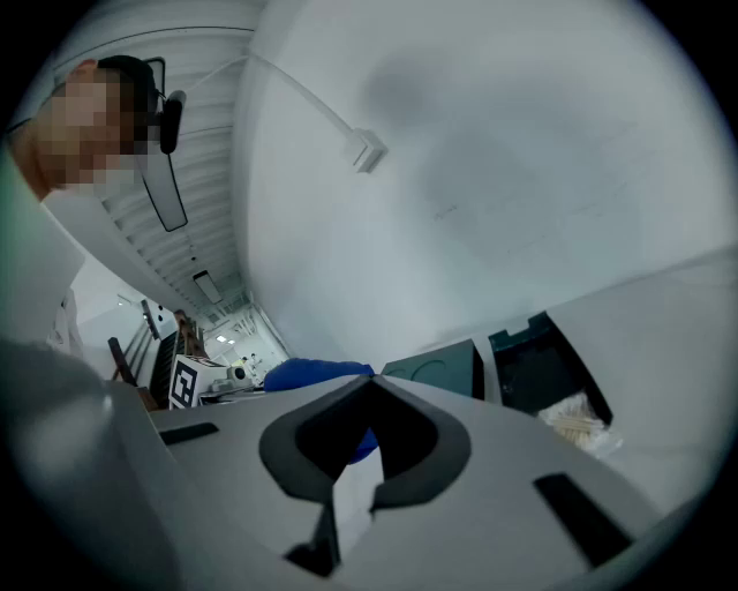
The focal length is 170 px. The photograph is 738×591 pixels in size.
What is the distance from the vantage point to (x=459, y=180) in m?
0.313

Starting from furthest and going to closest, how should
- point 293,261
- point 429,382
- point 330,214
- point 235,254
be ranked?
point 235,254 > point 293,261 > point 330,214 > point 429,382

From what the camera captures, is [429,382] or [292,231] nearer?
[429,382]

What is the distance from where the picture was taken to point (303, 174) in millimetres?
601

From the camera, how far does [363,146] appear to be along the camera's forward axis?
355 mm

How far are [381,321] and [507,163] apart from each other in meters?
0.653

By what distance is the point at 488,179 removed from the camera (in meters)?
0.275

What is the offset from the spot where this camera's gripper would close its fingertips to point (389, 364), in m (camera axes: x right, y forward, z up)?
(0.060, 0.339, -0.140)

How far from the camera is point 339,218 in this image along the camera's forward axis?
0.596m

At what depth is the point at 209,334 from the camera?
11.617 ft

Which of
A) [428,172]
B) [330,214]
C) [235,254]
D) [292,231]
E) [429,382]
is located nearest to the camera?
[429,382]

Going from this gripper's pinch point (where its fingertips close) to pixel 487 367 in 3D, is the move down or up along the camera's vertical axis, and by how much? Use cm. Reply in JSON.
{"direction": "down", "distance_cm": 10.3}

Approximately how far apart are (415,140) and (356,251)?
15.40 inches

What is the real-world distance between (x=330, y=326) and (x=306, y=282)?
1.063 feet

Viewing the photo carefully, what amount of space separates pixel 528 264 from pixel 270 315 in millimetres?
3015

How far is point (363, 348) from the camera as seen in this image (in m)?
0.960

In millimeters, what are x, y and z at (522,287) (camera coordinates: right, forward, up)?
(349, 322, 10)

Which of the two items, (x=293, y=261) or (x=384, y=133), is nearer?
(x=384, y=133)

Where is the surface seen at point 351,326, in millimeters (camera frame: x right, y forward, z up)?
(-98, 928, -183)

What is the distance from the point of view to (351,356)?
3.770ft

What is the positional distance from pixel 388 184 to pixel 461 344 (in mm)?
431

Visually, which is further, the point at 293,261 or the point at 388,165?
the point at 293,261

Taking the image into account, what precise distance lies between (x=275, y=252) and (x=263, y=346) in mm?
3934

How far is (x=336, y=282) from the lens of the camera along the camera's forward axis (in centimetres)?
81.5

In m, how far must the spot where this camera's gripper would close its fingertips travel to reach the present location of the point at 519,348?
0.367

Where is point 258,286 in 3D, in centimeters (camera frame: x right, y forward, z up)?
(-152.9, 218.8, 7.4)

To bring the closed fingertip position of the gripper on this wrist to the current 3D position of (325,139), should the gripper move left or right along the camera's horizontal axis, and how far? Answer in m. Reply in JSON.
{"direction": "left", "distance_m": 0.136}
